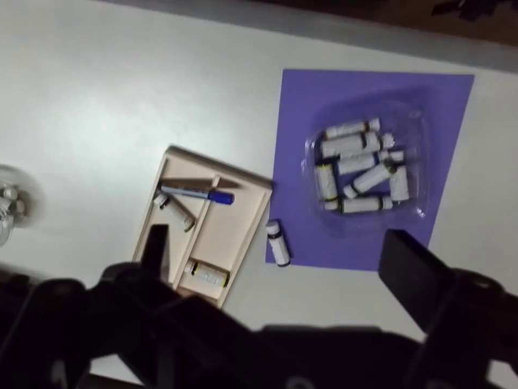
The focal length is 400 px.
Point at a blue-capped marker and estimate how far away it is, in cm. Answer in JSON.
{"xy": [221, 198], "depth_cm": 61.2}
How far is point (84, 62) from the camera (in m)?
0.604
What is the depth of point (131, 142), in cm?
64.1
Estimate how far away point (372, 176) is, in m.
0.574
